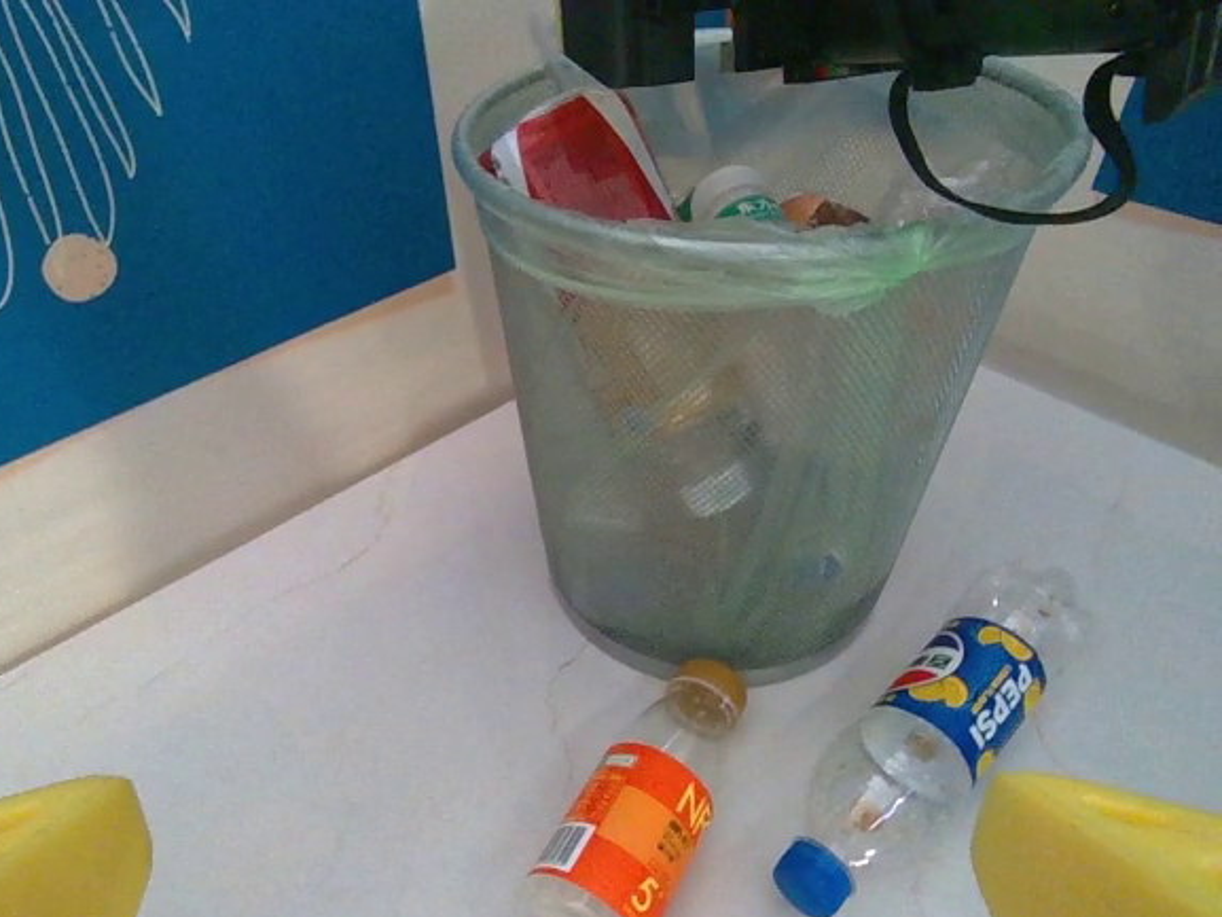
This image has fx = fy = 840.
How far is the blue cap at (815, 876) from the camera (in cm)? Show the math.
True size ≈ 3.0 cm
Edge pixels: (789, 903), (837, 855)
Apparent size = √((837 − 789)² + (903 − 855)²) = 68 px
Depth = focal length × true size / apparent size = 840 × 3.0 / 68 = 37.1 cm
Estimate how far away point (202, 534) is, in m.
0.566
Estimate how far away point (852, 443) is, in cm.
33.6
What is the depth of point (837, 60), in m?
0.259
